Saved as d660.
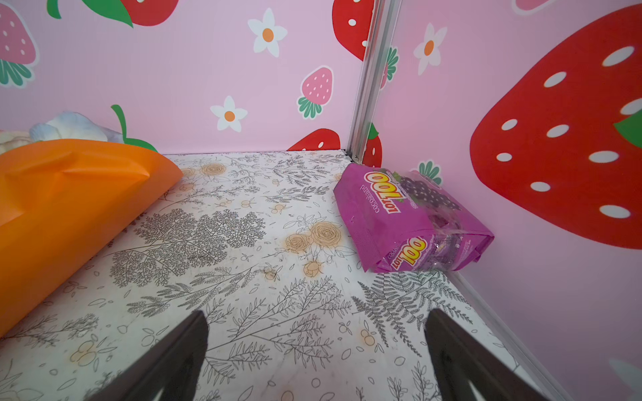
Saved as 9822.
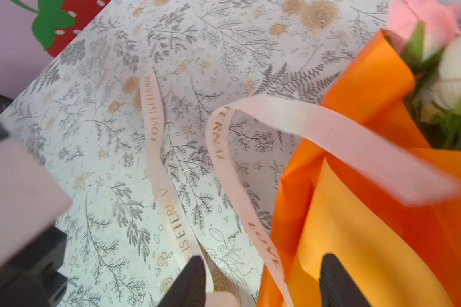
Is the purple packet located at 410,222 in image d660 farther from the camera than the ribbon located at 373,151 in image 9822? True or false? True
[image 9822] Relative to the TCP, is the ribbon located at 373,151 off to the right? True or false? True
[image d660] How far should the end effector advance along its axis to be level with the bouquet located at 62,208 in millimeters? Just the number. 89
